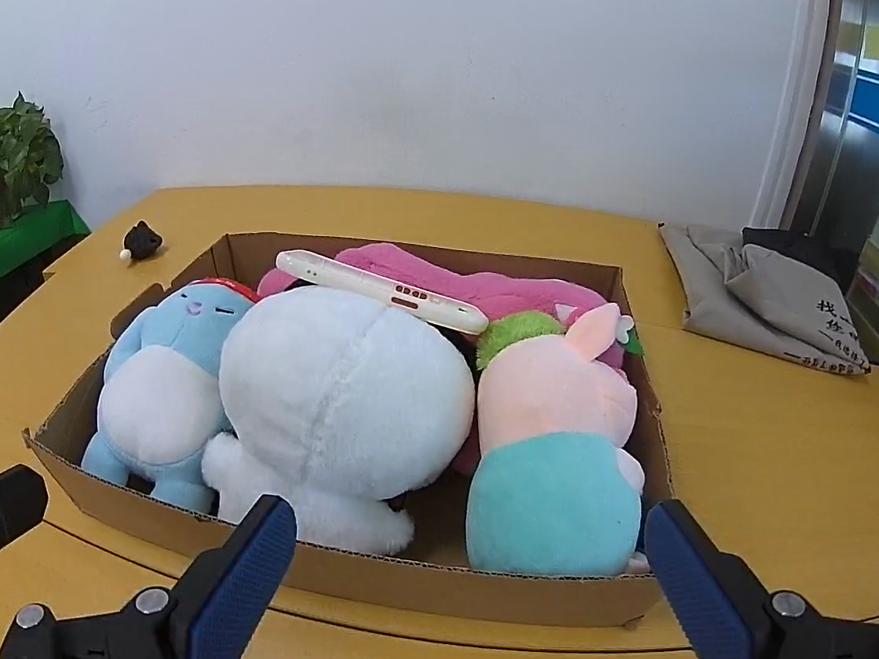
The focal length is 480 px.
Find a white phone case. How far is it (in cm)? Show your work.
Position in the image: (379, 290)
Edge pixels: (277, 256), (487, 326)
Size in the image = sqrt((487 - 277)**2 + (326 - 256)**2) = 221 px
Physical size ~ 15.1 cm
Distance from the camera = focal length * physical size / size in the image = 480 * 15.1 / 221 = 32.8 cm
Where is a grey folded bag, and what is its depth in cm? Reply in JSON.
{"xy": [763, 302], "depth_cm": 55.6}
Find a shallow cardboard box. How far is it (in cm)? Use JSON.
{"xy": [465, 586], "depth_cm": 23.9}
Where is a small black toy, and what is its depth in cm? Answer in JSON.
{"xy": [142, 238], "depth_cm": 61.0}
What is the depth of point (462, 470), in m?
0.334
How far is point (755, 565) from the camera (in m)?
0.315
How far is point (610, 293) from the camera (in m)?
0.498
